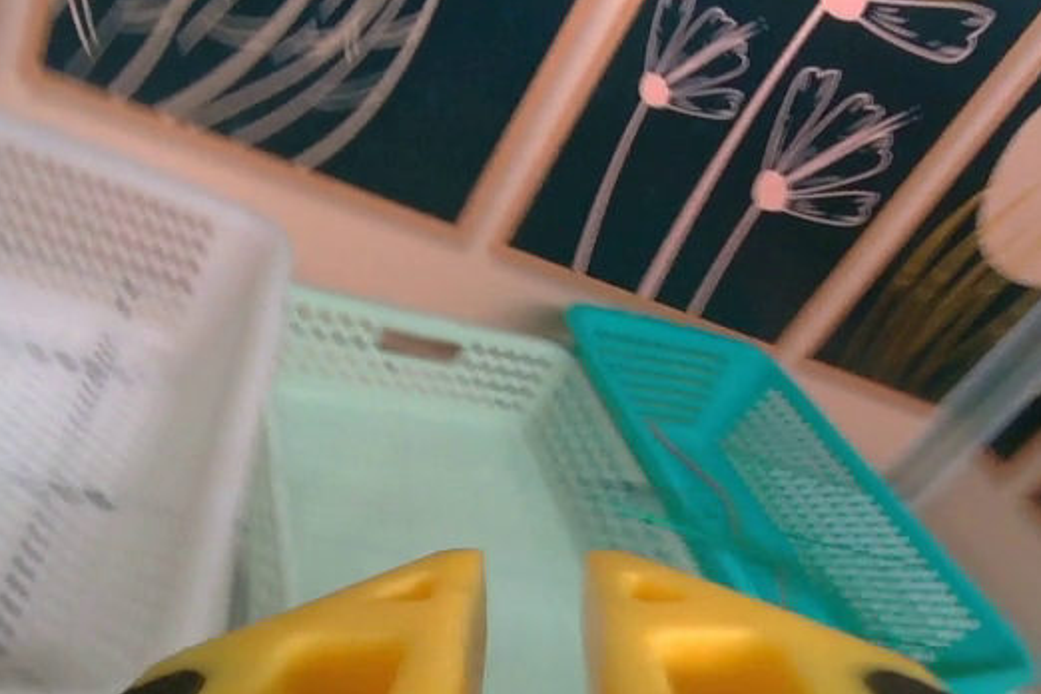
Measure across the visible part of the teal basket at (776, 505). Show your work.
Physical span ≈ 35.8 cm
Edge pixels: (595, 307), (911, 658)
Apparent span = √((911 − 595)² + (658 − 307)²) = 472 px
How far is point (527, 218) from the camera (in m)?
0.64
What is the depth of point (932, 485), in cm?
88.8
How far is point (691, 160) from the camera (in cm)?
64.2
